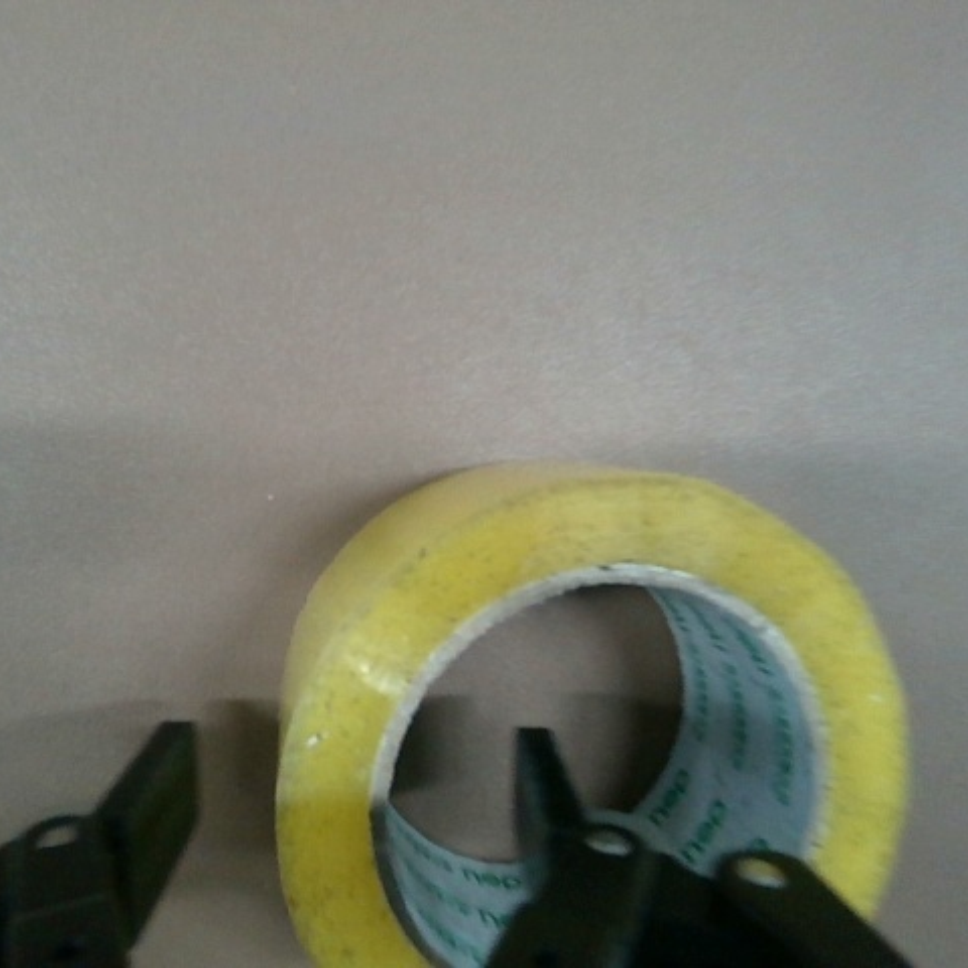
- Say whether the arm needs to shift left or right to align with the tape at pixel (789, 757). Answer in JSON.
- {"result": "right"}
